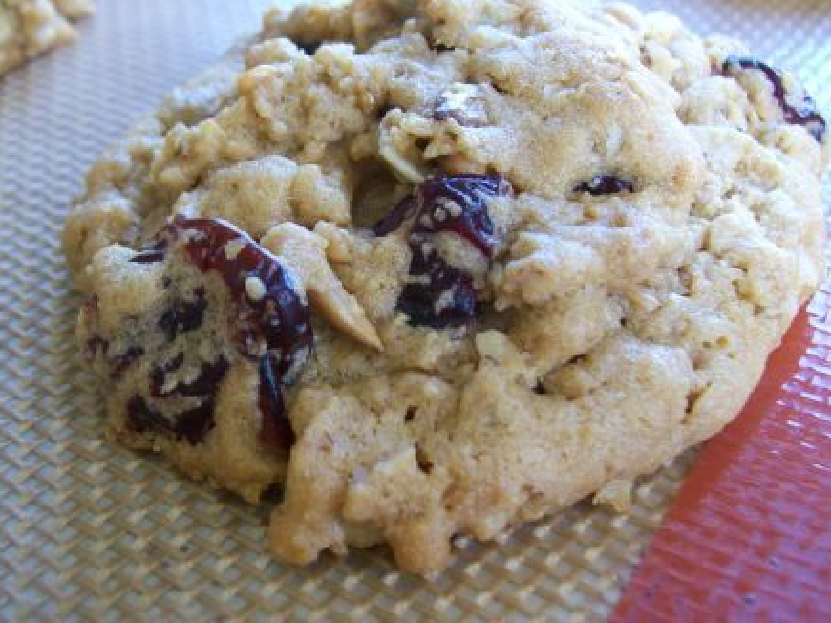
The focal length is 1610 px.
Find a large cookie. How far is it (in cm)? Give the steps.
Location: (447, 255)
Opposite edges: (81, 335), (814, 180)
Apparent span = sqrt((814 - 81)^2 + (335 - 180)^2) = 749 px
Physical span: about 7.2 cm
Depth = focal length * physical span / apparent span = 1610 * 7.2 / 749 = 15.5 cm
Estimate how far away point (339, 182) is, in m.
0.16
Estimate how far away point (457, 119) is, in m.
0.16
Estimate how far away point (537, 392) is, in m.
0.15
